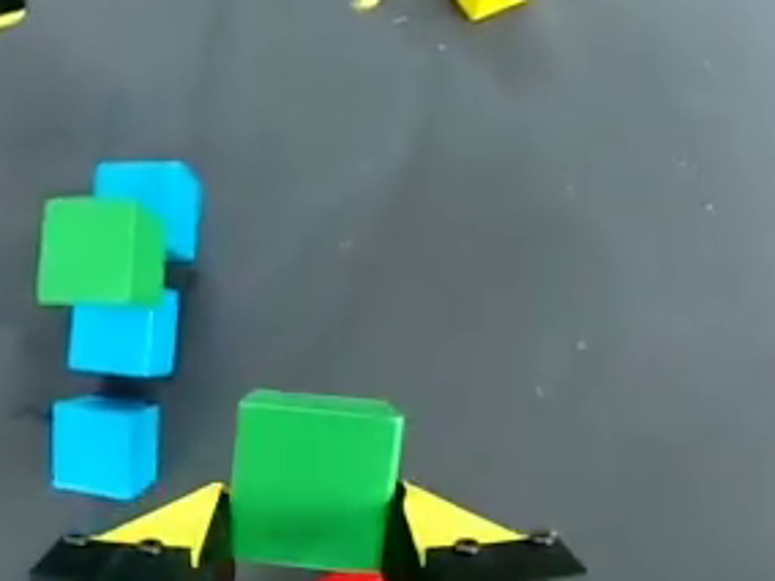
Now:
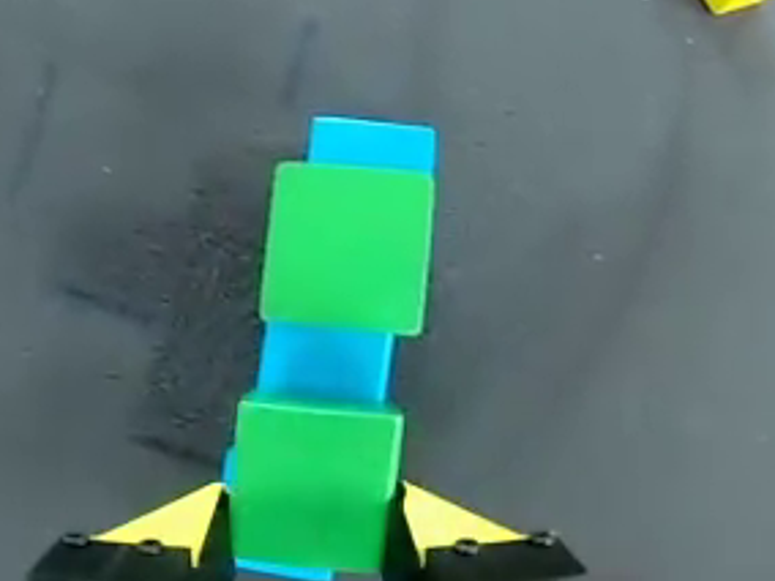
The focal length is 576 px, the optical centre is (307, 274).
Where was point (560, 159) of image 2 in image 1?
[313, 167]
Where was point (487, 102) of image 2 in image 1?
[252, 131]
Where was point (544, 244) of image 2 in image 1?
[300, 236]
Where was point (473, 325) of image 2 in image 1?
[246, 304]
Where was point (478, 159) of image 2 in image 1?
[245, 177]
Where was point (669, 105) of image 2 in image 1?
[419, 107]
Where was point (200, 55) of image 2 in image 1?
[49, 122]
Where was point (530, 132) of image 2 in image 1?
[288, 149]
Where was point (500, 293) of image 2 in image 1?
[266, 277]
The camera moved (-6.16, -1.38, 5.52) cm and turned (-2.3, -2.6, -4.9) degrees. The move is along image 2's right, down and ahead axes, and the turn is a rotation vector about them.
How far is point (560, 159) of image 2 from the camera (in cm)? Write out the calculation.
In image 1: (313, 167)
Lens distortion: too large to triangulate
Depth by eye ≈ 16.2 cm
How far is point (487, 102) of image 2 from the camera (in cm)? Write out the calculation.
In image 1: (252, 131)
Lens distortion: too large to triangulate
Depth by eye ≈ 16.5 cm
